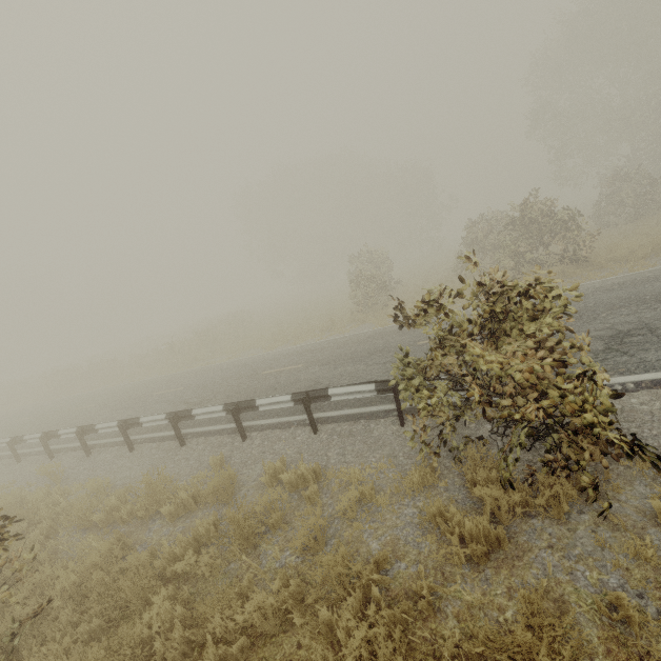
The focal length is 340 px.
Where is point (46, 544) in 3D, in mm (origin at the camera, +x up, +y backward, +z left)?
(-4113, -6504, 5457)

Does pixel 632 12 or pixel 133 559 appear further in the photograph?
pixel 632 12

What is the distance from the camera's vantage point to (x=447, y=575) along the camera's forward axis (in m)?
3.55

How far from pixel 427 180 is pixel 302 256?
64.4 feet

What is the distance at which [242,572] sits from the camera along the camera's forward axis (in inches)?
175

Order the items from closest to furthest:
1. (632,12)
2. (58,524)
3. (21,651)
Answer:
(21,651) < (58,524) < (632,12)

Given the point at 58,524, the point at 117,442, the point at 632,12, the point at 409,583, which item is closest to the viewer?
the point at 409,583

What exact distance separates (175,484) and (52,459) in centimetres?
797

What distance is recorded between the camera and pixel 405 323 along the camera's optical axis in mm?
4848

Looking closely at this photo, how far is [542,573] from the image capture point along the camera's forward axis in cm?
327

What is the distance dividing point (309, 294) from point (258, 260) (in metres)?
11.9

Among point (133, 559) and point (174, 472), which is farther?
point (174, 472)

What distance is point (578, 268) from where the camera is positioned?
14.3 m

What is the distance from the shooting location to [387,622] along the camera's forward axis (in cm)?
313

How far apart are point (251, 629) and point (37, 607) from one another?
9.44 ft

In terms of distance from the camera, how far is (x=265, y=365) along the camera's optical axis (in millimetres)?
13596

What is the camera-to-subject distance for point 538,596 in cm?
289

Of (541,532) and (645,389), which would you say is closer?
(541,532)
